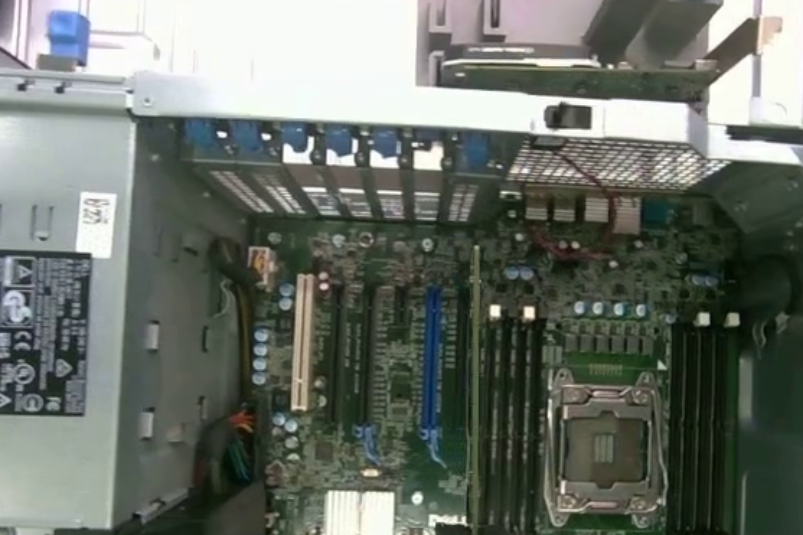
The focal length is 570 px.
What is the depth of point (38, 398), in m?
0.22
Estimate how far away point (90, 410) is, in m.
0.22
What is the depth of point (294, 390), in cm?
35.5
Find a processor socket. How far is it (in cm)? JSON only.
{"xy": [606, 454], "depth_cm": 37.3}
